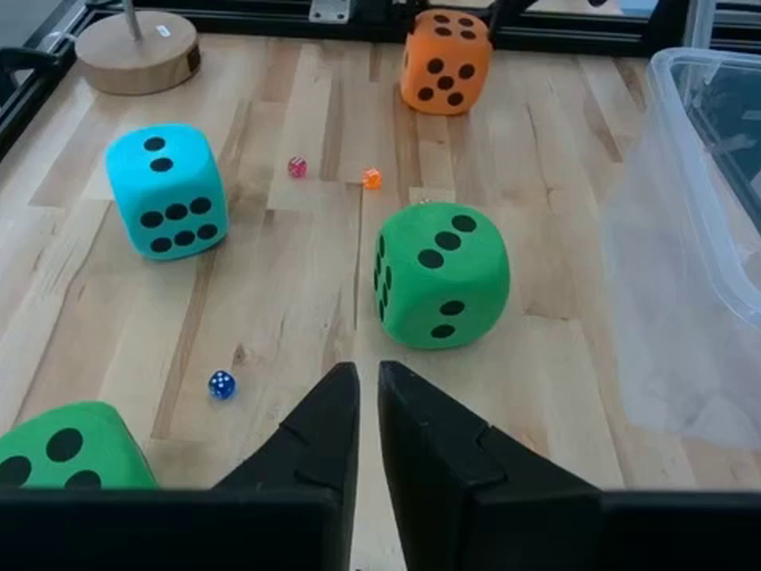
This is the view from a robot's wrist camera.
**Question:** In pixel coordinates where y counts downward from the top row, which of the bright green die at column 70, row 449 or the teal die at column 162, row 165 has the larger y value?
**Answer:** the bright green die

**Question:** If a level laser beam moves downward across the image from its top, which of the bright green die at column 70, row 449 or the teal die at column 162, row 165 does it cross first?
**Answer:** the teal die

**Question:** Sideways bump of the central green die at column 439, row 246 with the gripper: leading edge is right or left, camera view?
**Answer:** right

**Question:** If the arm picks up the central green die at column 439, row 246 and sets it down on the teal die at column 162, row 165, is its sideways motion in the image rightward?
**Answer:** no

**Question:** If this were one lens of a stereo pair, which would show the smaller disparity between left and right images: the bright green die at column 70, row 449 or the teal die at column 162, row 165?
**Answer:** the teal die

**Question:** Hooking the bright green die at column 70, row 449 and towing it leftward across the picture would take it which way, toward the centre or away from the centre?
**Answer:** away from the centre

